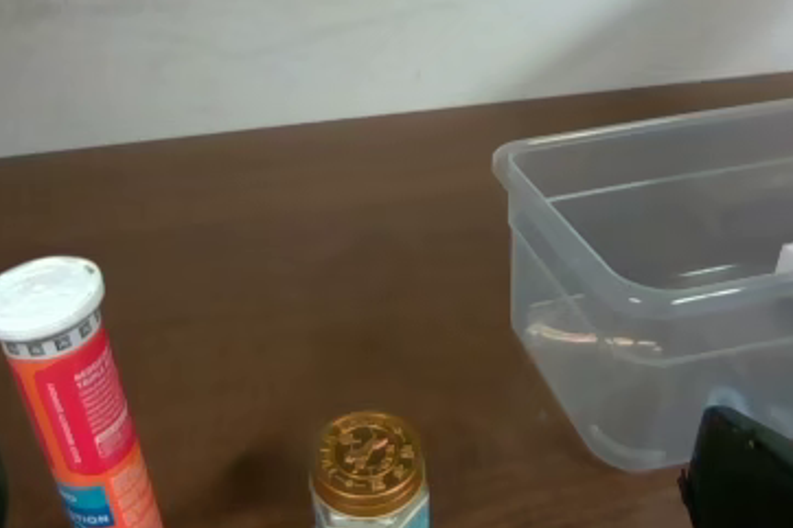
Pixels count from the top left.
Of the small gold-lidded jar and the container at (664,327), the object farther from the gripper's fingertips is the container.
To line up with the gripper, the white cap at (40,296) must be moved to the right in this image.
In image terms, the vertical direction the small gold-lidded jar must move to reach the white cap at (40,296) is up.
